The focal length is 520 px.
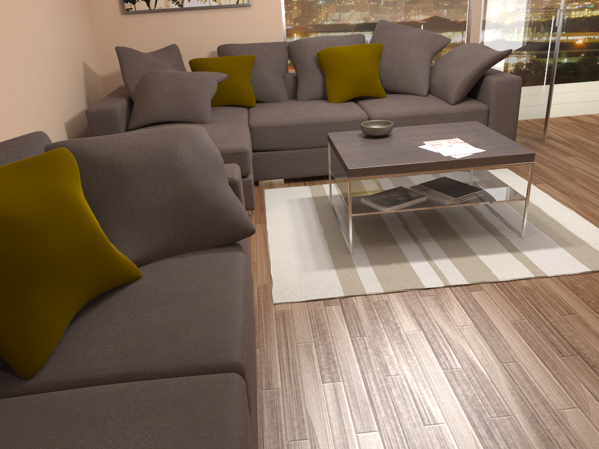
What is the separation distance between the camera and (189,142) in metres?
2.23

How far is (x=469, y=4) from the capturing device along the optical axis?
5.41m

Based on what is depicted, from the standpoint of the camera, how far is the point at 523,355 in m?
2.26

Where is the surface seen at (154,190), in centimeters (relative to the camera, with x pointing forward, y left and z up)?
(205, 57, 14)

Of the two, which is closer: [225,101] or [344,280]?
[344,280]

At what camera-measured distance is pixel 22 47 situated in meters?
3.54

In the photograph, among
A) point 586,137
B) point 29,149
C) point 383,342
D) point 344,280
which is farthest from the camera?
point 586,137

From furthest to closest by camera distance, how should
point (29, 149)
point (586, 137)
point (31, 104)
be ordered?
point (586, 137) > point (31, 104) > point (29, 149)

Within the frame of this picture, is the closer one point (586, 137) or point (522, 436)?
point (522, 436)

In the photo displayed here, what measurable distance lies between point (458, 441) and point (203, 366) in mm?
998

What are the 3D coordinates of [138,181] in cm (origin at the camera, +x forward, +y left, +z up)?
(204, 63, 17)

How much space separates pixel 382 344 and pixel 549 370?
0.70m

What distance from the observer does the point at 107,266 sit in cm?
174

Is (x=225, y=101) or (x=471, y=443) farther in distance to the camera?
(x=225, y=101)

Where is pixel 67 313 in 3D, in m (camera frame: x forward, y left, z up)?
(1.58, 0.71, -0.27)

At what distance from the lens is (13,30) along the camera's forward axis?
3.43 meters

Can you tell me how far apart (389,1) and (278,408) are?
15.0 ft

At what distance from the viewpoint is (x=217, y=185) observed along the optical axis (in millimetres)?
2190

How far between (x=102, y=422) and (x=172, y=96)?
3320 mm

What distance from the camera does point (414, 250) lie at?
3190 millimetres

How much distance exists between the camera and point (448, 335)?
242 cm

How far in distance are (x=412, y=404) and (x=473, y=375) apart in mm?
322

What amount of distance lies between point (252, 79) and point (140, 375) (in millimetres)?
3900
